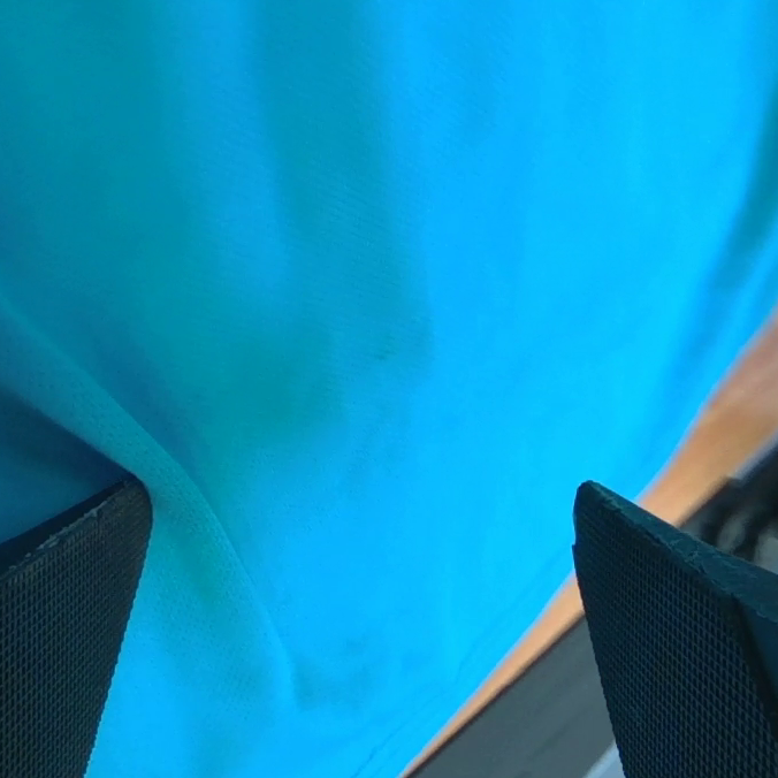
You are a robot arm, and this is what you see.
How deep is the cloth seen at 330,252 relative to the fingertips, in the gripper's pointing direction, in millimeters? The cloth seen at 330,252: 49 mm.
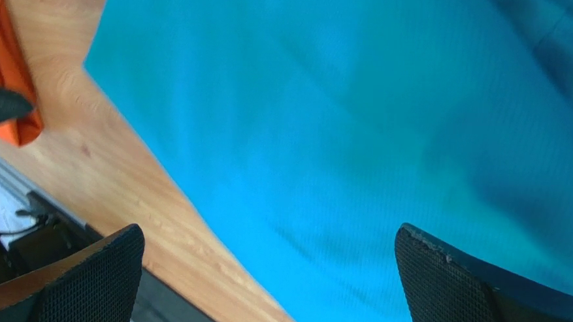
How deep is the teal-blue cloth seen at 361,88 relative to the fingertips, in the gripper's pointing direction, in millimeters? The teal-blue cloth seen at 361,88: 47 mm.
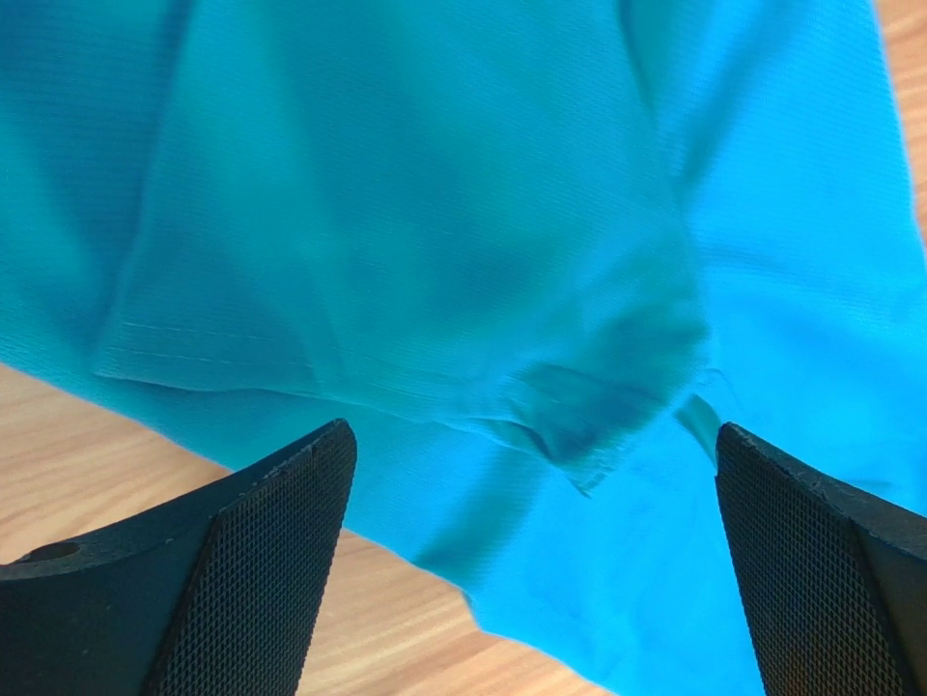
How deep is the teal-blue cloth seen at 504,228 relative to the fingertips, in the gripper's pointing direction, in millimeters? The teal-blue cloth seen at 504,228: 54 mm.
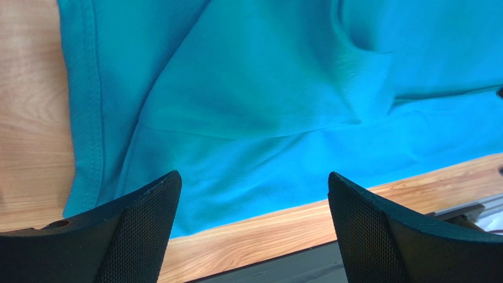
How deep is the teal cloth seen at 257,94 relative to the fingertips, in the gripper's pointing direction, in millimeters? The teal cloth seen at 257,94: 43 mm.
